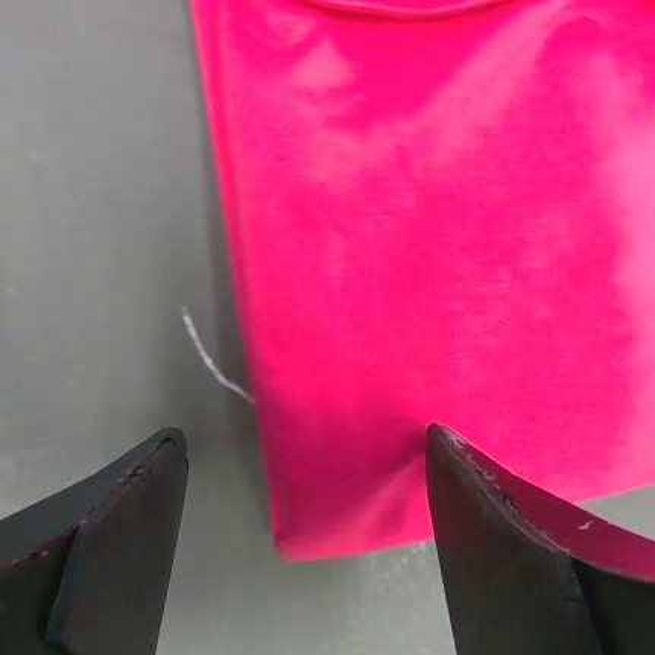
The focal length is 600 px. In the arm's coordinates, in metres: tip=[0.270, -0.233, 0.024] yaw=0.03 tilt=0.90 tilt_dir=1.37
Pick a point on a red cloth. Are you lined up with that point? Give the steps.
Red cloth: pixel (502, 208)
Spot straight below the gripper: (301, 441)
Error right in the picture ≈ 0.056 m
Error up in the picture ≈ 0.061 m
Picture right, in the arm's axes = (cos(yaw), sin(yaw)) = (cos(0.03), sin(0.03)) = (1.000, 0.030)
Picture up, in the arm's axes = (-sin(yaw), cos(yaw)) = (-0.030, 1.000)
Move = error right × picture right + error up × picture up = 0.056 × (1.000, 0.030) + 0.061 × (-0.030, 1.000) = (0.054, 0.063) m
New position = tip + move = (0.270, -0.233) + (0.054, 0.063) = (0.324, -0.170) m
Length of the move = √(0.054² + 0.063²) = 0.083 m
Lined up (within 0.02 m)? 0.083 ≥ 0.02, so no
